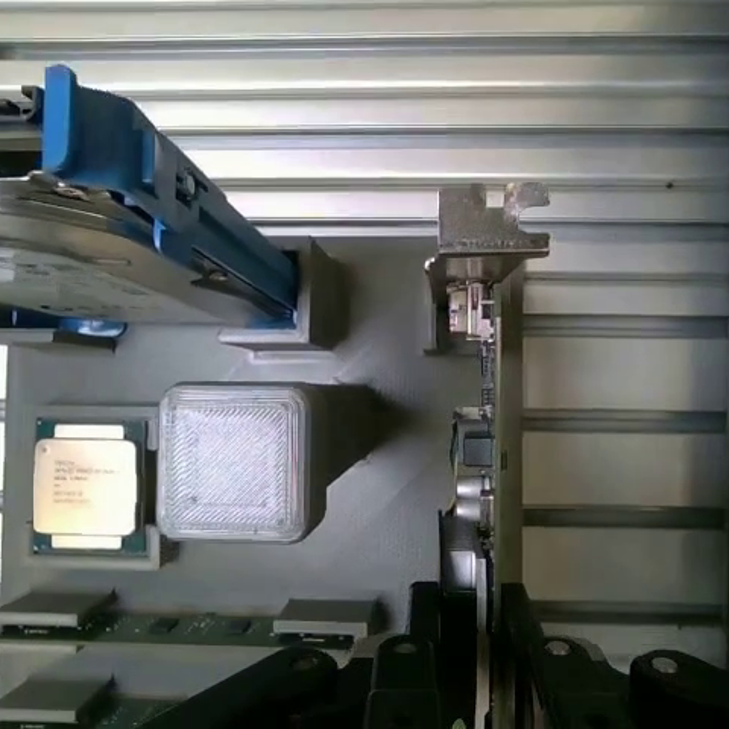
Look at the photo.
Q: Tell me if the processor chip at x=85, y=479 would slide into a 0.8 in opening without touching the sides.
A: no
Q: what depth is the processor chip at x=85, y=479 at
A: 8.8 in
